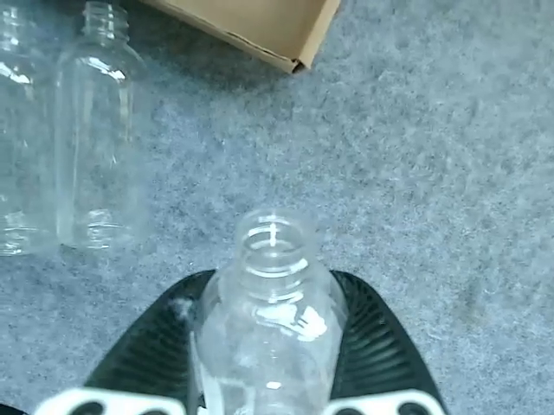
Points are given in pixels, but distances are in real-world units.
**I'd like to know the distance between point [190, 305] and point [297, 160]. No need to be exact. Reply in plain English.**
Point [190, 305] and point [297, 160] are 13 cm apart.

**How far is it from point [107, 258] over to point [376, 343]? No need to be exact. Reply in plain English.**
From point [107, 258] to point [376, 343] it is 18 cm.

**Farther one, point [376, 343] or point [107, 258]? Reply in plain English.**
From the camera's viewpoint, the farther of point [376, 343] and point [107, 258] is point [107, 258].

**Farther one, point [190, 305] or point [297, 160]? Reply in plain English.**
Out of point [190, 305] and point [297, 160], the one further from the camera is point [297, 160].

